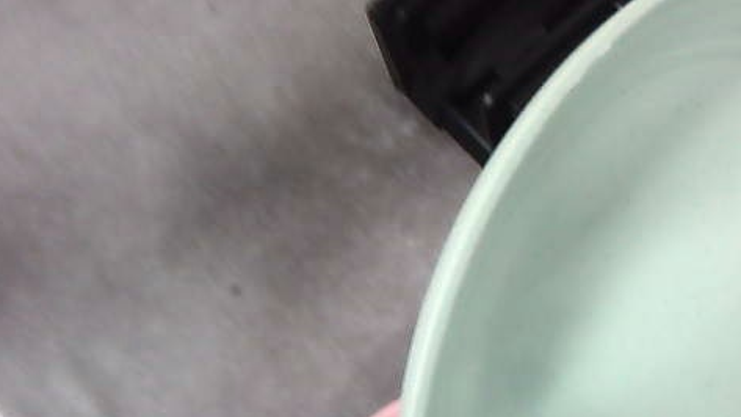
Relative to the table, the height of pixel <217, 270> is 0.0 cm.
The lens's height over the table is 37.5 cm.
